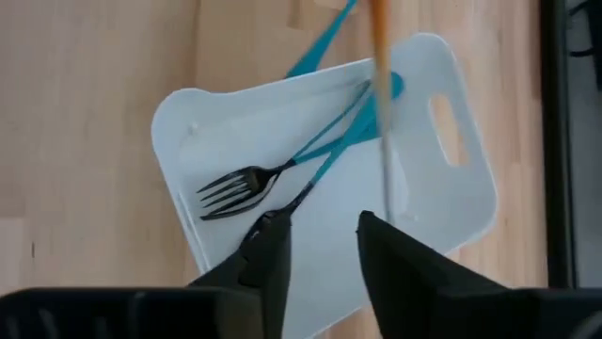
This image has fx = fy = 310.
Tell me the along-axis distance from the gripper's tips to the white tray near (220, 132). (in m) Tell me briefly.
Around 0.121 m to go.
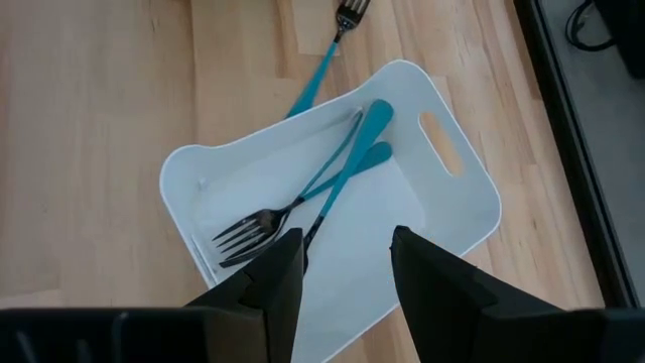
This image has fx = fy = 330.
Tell me the along-axis distance from the gripper's tips to the white tray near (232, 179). (in m) Tell me briefly.
Around 0.144 m to go.
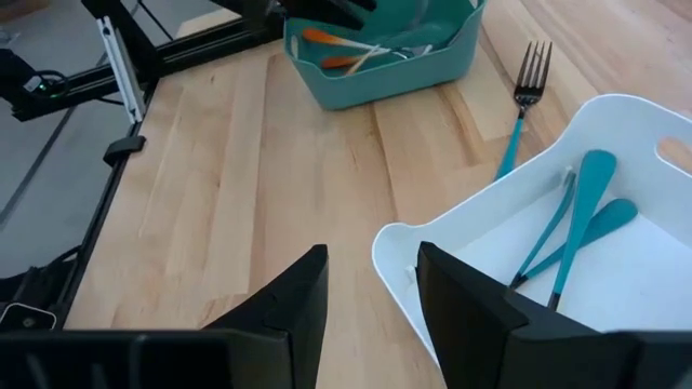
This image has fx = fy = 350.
Tell me the along-axis distance from the gripper's tips to the white tray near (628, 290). (in m) Tell me briefly.
Around 0.092 m to go.
